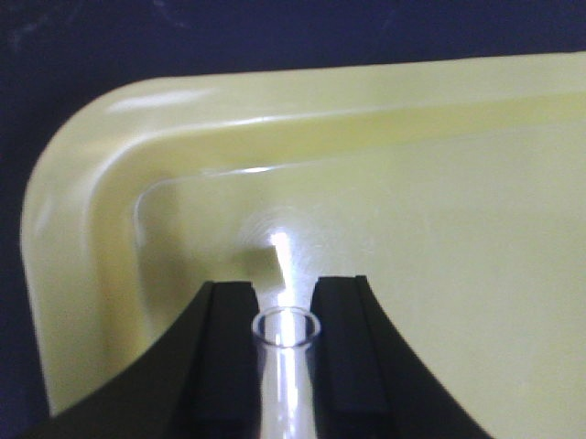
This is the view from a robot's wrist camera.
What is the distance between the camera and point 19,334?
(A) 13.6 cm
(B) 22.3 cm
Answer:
A
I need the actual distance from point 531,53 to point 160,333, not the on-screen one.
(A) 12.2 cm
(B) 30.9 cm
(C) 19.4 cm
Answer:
C
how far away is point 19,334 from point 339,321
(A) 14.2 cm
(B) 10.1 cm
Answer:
B
